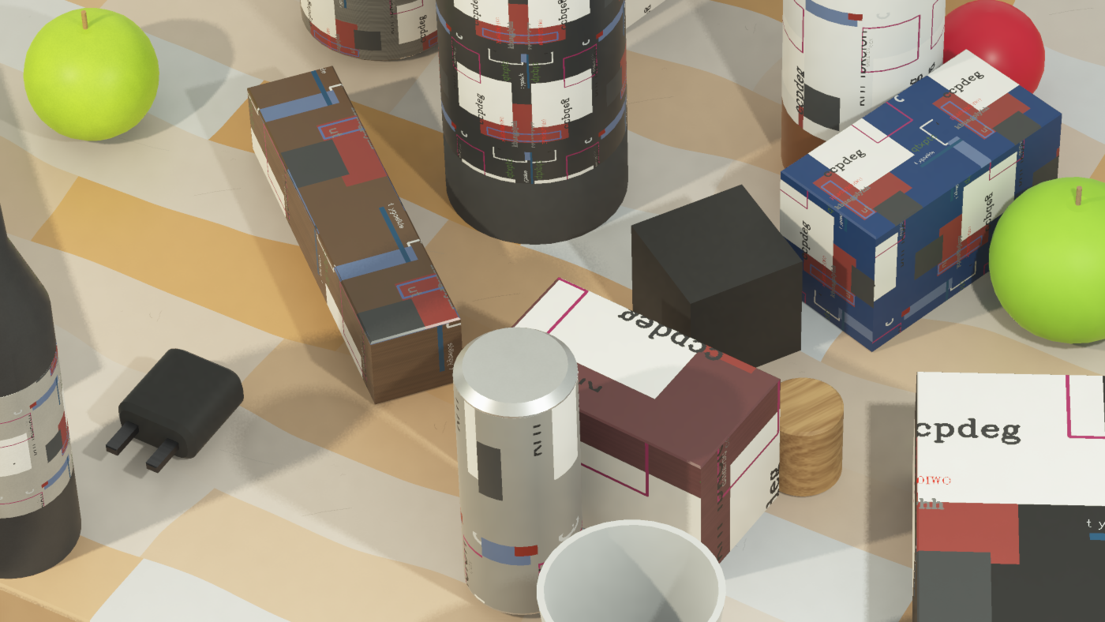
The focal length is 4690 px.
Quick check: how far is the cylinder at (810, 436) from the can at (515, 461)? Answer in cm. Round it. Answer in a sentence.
Measured point to point, the cylinder at (810, 436) and the can at (515, 461) are 16 cm apart.
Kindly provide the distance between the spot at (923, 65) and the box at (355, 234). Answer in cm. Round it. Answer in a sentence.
The estimated distance from the box at (355, 234) to the spot at (923, 65) is 28 cm.
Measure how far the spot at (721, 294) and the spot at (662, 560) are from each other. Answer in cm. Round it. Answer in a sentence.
The spot at (662, 560) lies at a distance from the spot at (721, 294) of about 19 cm.
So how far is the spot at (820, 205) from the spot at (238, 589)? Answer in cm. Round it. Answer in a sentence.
The real-world distance between the spot at (820, 205) and the spot at (238, 589) is approximately 32 cm.
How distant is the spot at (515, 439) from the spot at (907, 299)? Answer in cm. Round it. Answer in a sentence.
The actual distance between the spot at (907, 299) and the spot at (515, 439) is close to 27 cm.
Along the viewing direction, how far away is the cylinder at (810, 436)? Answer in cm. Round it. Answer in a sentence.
The range from the camera to the cylinder at (810, 436) is 208 cm.
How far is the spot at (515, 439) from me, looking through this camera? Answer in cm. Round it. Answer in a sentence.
From the lens, the spot at (515, 439) is about 198 cm away.
